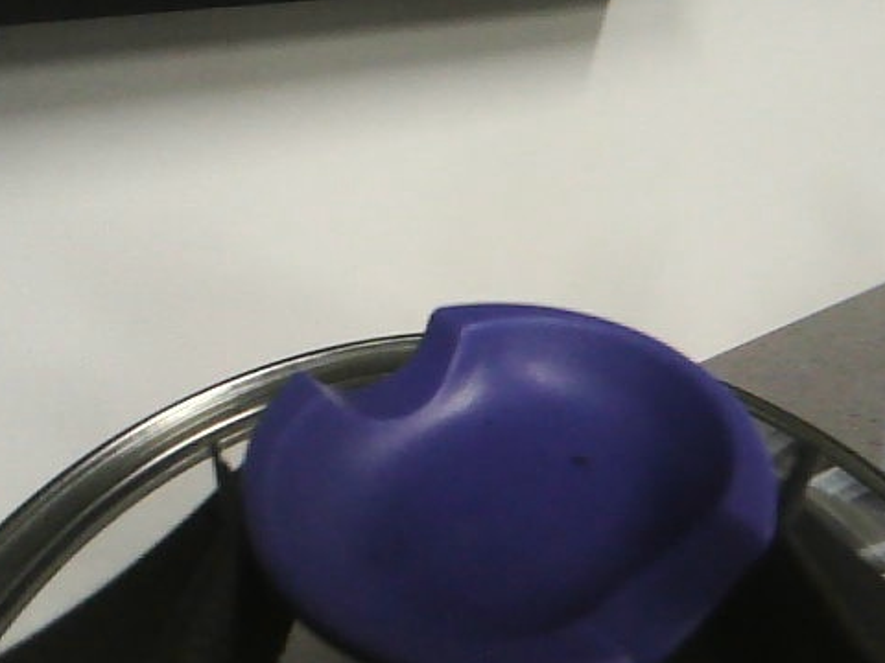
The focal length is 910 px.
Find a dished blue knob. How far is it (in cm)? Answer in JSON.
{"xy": [526, 511], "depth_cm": 10.3}
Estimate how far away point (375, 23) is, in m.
0.441
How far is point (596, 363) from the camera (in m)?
0.118
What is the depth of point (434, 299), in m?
0.512
